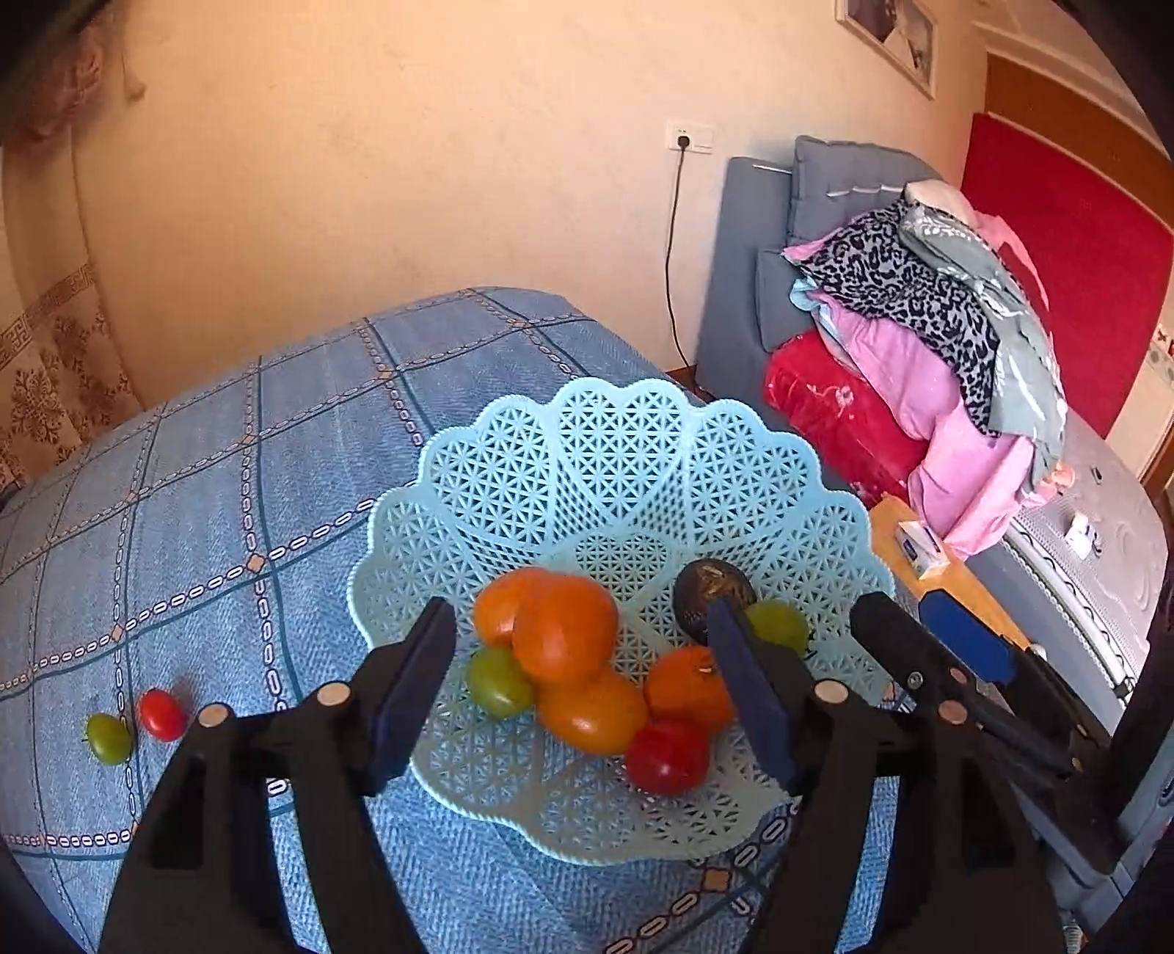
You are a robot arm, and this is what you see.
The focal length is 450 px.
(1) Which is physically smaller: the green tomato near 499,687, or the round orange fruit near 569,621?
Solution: green tomato
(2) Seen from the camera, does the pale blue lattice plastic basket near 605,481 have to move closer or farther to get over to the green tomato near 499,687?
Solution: closer
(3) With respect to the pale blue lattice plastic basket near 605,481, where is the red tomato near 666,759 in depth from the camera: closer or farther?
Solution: closer
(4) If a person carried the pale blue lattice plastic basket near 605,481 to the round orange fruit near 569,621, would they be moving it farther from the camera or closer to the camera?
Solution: closer
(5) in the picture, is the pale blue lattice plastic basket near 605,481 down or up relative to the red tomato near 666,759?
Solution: up
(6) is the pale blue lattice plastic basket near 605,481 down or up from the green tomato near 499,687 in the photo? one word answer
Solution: up
